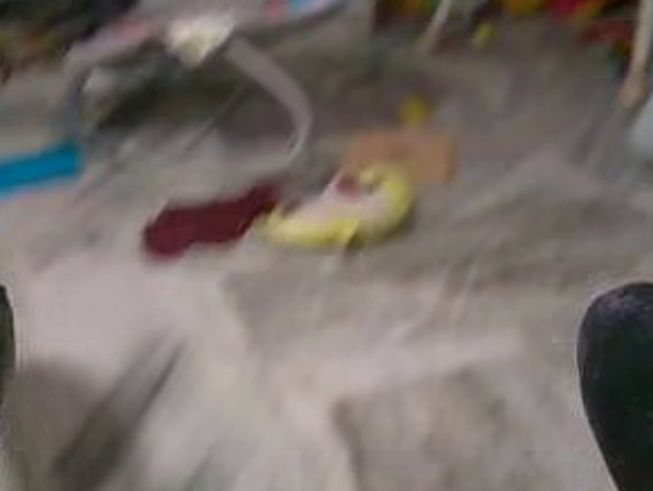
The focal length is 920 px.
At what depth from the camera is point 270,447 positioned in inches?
43.85

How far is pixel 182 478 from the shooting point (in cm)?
107.1

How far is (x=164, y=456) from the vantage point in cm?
109.8

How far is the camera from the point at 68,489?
1.053 meters

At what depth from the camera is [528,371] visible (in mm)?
1225

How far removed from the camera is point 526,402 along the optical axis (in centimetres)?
117.8

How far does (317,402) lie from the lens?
1178 millimetres

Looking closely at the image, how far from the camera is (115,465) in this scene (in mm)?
1087

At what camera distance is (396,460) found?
3.602ft
